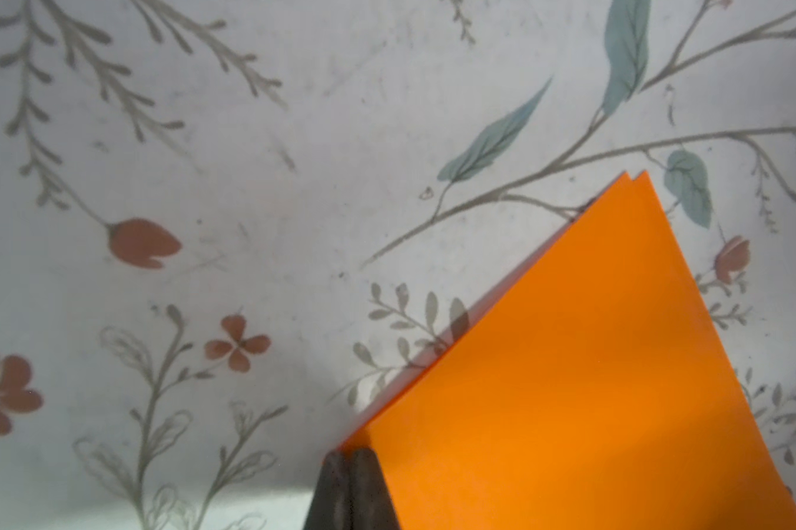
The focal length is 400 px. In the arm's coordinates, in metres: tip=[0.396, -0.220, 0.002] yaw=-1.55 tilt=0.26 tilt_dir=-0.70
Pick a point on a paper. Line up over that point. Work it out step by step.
Paper: at (574, 417)
Going straight down, the gripper lands at: (348, 465)
Error right in the image ≈ 0.062 m
Error up in the image ≈ 0.004 m
Image right, in the arm's axes = (cos(yaw), sin(yaw)) = (cos(-1.55), sin(-1.55)) = (0.021, -1.000)
Image up, in the arm's axes = (-sin(yaw), cos(yaw)) = (1.000, 0.021)
Move = error right · image right + error up · image up = 0.062 · (0.021, -1.000) + 0.004 · (1.000, 0.021) = (0.005, -0.062) m
Target = tip + move = (0.396, -0.220) + (0.005, -0.062) = (0.401, -0.282) m
Length of the move = √(0.005² + (-0.062)²) = 0.062 m
Lined up to begin with (within 0.02 m)? 0.062 ≥ 0.02, so no
